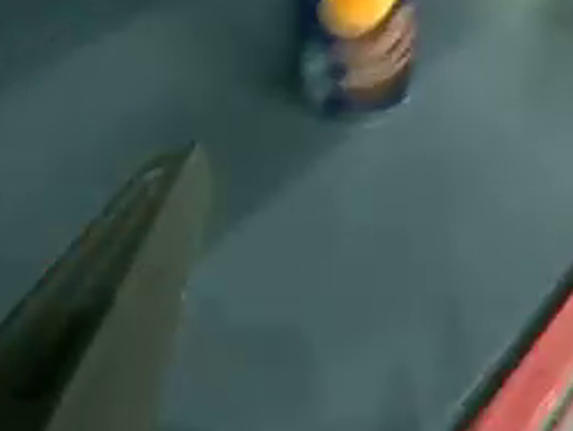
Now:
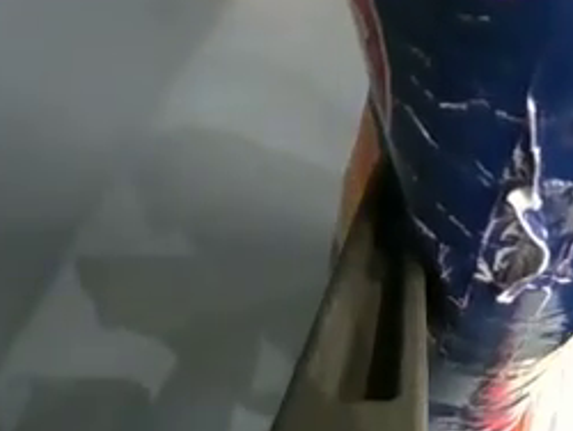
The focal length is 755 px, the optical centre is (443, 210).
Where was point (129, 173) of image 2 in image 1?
[414, 96]
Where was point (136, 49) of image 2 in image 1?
[434, 36]
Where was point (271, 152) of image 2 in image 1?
[493, 108]
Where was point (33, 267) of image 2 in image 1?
[354, 124]
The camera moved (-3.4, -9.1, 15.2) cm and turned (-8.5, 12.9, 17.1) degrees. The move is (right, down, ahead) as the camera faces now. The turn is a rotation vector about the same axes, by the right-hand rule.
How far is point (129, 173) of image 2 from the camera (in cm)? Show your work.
In image 1: (414, 96)
Lens distortion: small
With the camera's turn undone = (414, 96) rotated by (8.5, -12.9, -17.1) degrees = (185, 13)
Parallax in y = 13 - 173 = -160 px
Pixels from centre = 13 - 210 = -197 px
Depth = (focal length * move down - pixels from centre * move ahead) / parallax = (755 * (-9.1) - (-197) * 15.2) / (-160) = (-6870.5 - (-2994.4)) / (-160) = -3876.1 / (-160) = 24.2 cm
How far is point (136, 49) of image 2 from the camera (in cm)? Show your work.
In image 1: (434, 36)
Lens distortion: small
With the camera's turn undone = (434, 36) rotated by (8.5, -12.9, -17.1) degrees = (185, -57)
Parallax in y = -57 - 49 = -106 px
Pixels from centre = -57 - 210 = -267 px
Depth = (focal length * move down - pixels from centre * move ahead) / parallax = (755 * (-9.1) - (-267) * 15.2) / (-106) = (-6870.5 - (-4058.4)) / (-106) = -2812.1 / (-106) = 26.5 cm
